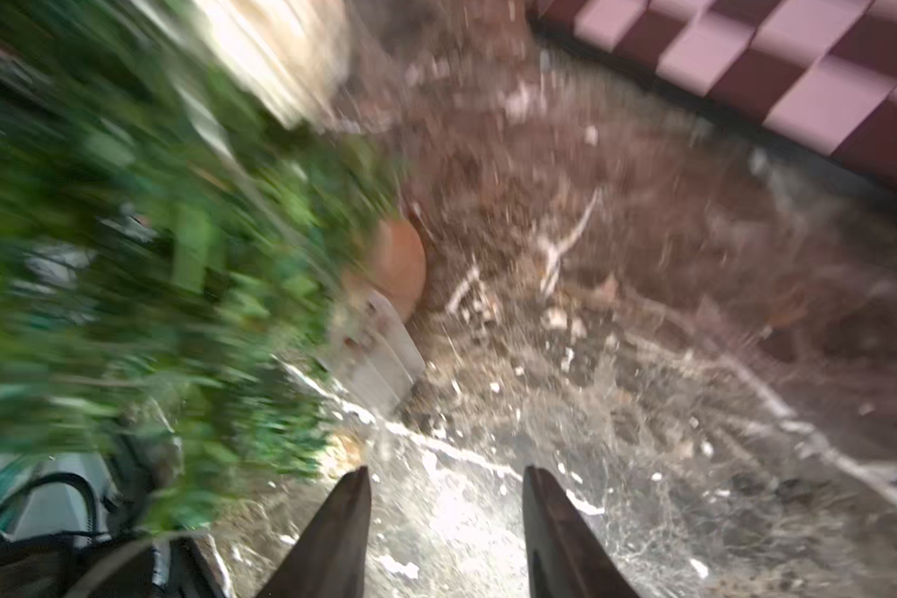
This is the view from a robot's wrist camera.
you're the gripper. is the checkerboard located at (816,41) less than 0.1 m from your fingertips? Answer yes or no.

No.

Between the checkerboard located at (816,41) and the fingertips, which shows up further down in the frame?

The fingertips.

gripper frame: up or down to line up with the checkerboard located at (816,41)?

Up.

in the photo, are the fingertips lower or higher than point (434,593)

Higher.

